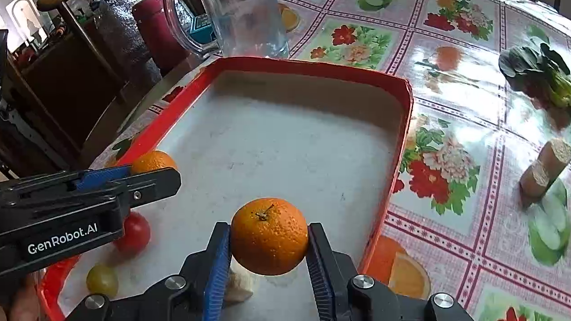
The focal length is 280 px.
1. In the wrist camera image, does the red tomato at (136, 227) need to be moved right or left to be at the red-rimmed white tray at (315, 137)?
right
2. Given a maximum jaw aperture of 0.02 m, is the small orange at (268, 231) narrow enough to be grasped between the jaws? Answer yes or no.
No
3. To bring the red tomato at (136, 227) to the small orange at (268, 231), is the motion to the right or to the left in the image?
right
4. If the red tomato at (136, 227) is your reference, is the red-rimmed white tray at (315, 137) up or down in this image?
up
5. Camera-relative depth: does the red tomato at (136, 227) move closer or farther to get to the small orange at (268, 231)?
closer
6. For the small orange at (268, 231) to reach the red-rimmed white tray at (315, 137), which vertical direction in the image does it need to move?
up
